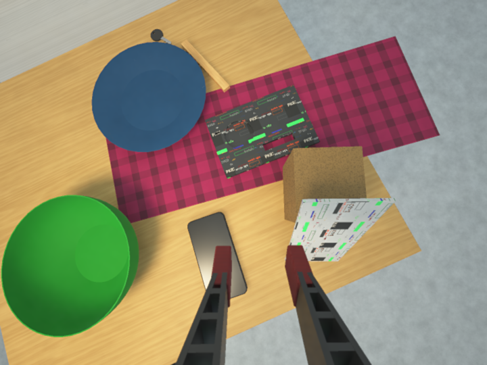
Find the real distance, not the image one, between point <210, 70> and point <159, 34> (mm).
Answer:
142 millimetres
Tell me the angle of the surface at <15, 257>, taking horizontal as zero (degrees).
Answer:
83°
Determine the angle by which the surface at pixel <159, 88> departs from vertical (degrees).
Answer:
90°
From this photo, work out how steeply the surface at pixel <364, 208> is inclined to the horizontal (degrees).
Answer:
60°
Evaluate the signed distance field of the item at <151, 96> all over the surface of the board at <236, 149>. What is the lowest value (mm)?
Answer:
14 millimetres
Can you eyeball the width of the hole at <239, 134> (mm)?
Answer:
54 millimetres
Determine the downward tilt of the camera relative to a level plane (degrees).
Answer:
81°
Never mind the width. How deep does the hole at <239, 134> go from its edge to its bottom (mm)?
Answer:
4 millimetres
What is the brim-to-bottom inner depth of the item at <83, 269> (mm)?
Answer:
72 millimetres
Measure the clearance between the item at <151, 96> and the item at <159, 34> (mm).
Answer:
24 millimetres
